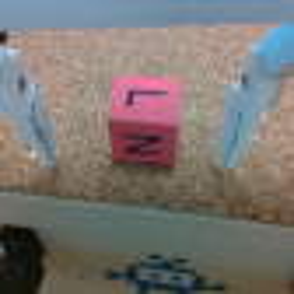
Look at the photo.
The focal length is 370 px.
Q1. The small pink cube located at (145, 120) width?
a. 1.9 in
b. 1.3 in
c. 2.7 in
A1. b.

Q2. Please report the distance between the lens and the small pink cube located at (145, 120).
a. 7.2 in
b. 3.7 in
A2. a.

